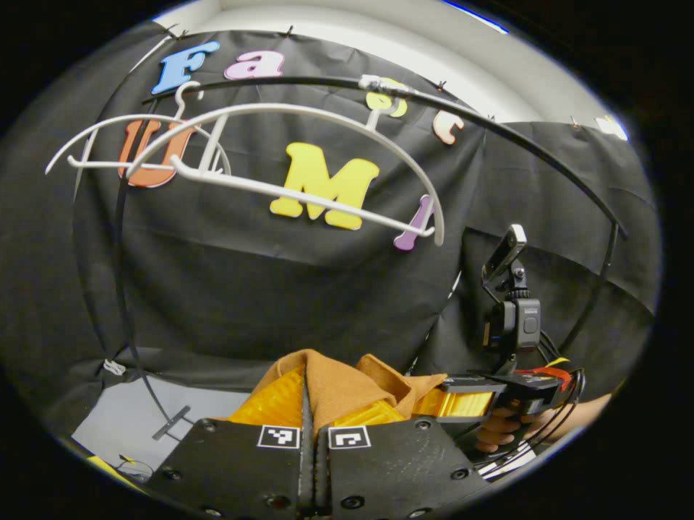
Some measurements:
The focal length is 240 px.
Query: From this vantage point, how far off is the brown garment seen at (348, 383)? I need it in mm.
Result: 111 millimetres
Query: Quick one: depth of the point at (458, 214)? I need it in mm.
Result: 890 millimetres
Query: From the camera, how far is the point at (145, 354)? I need it in mm.
Result: 687 millimetres
Query: Tell me how far it is between the brown garment seen at (348, 383) and the point at (232, 331). I need it in mm.
Result: 868 millimetres
Query: Where along the depth axis is the point at (425, 253), counting from the camera? I need it in mm.
Result: 924 millimetres
